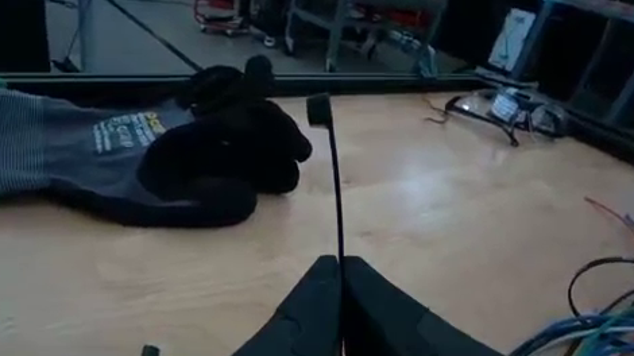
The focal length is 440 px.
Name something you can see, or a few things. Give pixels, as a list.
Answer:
- strip (339, 220)

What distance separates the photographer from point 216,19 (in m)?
3.91

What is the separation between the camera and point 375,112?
49.1 centimetres

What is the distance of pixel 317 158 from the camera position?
35.4cm

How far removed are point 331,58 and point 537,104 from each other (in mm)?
3033

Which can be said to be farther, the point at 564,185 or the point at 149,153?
the point at 564,185

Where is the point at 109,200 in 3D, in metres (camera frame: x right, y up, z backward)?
(-0.110, -0.012, -0.227)

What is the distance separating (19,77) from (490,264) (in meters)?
0.35

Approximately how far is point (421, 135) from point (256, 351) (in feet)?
1.39

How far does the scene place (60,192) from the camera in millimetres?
225

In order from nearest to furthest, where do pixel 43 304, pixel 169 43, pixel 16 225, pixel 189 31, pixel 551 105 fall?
pixel 43 304 < pixel 16 225 < pixel 551 105 < pixel 169 43 < pixel 189 31

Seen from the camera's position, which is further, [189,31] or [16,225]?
[189,31]

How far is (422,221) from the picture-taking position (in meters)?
0.31

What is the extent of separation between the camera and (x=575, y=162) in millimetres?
500

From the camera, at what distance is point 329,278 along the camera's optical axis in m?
0.09

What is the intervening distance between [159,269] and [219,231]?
44 mm

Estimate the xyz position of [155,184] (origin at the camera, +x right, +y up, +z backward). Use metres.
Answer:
(-0.089, -0.003, -0.238)

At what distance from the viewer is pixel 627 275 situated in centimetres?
30.8
